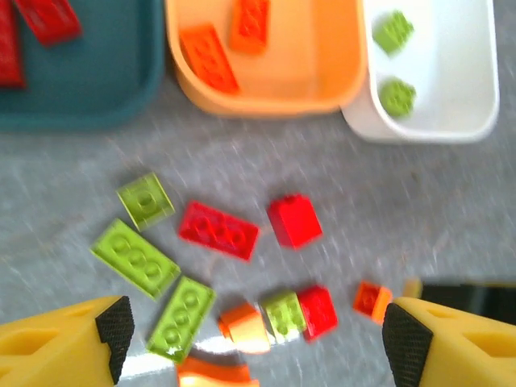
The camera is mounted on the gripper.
Of the right or left border of the picture, which does the teal container at 122,89 sit nearer to?
[A] left [B] right
[A] left
A crop window starts centred on the image; to bring it closer to the teal container at 122,89, should it slide left or right?
[A] right [B] left
[B] left
